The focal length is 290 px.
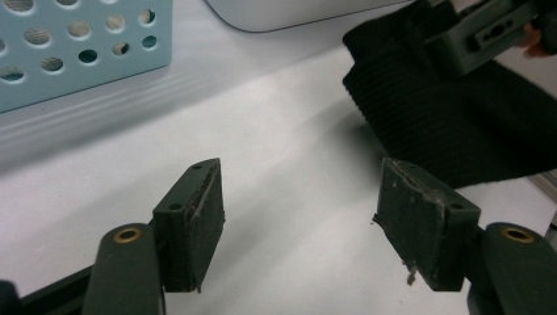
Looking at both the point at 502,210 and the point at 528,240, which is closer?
the point at 528,240

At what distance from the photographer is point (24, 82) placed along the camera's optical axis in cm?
12.6

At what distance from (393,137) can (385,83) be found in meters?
0.028

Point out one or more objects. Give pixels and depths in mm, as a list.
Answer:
- black cloth (445,131): 136 mm

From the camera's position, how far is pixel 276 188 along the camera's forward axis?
0.156 meters

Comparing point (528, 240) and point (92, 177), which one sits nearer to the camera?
point (528, 240)

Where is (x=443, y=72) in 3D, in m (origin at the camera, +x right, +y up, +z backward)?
(0.082, 0.042, -0.141)

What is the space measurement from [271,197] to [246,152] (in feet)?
0.096

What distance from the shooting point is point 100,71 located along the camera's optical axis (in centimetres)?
14.5

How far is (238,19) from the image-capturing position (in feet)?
0.642

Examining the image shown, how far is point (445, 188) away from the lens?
3.05 inches

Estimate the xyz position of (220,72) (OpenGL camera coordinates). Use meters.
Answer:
(-0.038, 0.055, -0.185)

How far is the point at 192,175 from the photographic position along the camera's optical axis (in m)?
0.081

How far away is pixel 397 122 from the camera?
0.478 feet

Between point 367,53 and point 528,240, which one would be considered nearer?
point 528,240

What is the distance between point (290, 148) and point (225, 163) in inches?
1.61

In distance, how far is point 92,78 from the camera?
0.478 feet

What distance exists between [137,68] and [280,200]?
108mm
